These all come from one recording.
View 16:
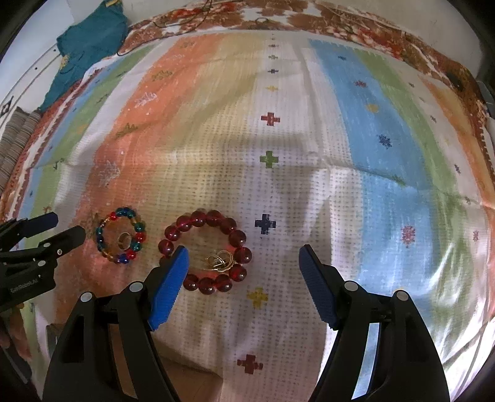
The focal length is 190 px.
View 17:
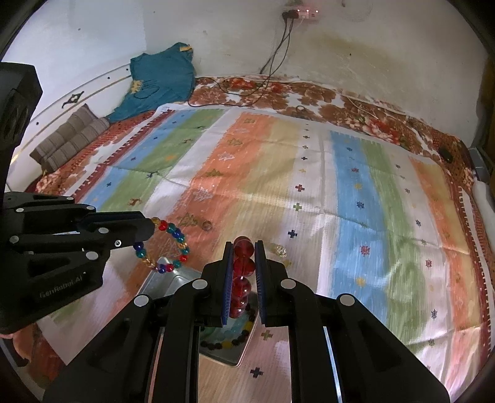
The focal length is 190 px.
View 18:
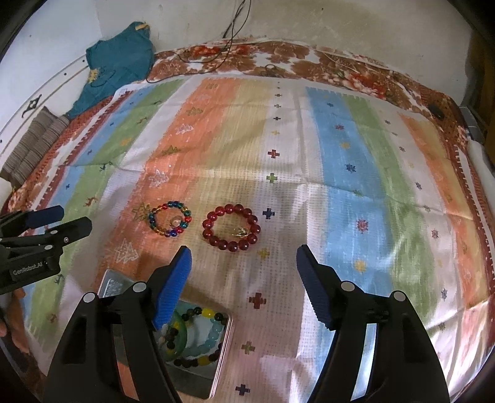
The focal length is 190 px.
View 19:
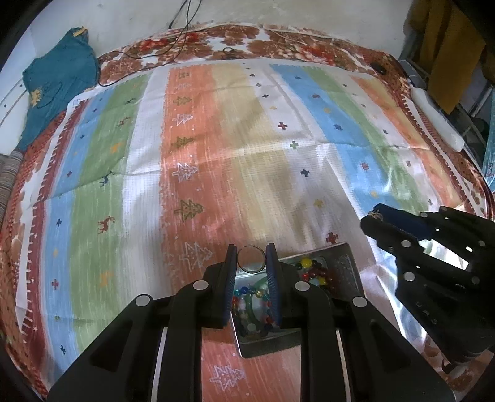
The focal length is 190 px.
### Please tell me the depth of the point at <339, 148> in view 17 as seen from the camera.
19.8 inches, roughly.

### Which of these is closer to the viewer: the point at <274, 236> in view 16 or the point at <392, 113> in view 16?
Should be the point at <274, 236> in view 16.

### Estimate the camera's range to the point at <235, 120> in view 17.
Estimated at 23.3 inches.

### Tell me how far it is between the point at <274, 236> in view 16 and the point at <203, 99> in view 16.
7.4 inches or so.

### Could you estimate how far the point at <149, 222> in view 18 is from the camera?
10.0 inches.

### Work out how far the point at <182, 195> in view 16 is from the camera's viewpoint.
Estimated at 6.4 inches.

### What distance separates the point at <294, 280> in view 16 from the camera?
The camera is 5.0 inches from the point at <294, 280> in view 16.

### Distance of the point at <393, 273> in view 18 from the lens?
Around 7.8 inches.

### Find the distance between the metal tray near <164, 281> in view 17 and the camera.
Somewhere near 9.1 inches.

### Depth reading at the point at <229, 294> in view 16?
Roughly 5.1 inches.

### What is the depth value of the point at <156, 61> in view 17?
Roughly 30.9 inches.

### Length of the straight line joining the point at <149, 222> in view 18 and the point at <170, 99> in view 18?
That's roughly 14.5 inches.

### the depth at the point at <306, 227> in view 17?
Roughly 12.7 inches from the viewpoint.

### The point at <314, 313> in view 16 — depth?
It's about 4.5 inches away.

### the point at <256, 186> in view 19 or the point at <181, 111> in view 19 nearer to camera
The point at <256, 186> in view 19 is in front.

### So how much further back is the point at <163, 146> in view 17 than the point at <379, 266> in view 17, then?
The gap is 9.4 inches.

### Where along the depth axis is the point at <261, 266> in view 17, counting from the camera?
The point at <261, 266> in view 17 sits about 3.7 inches away.

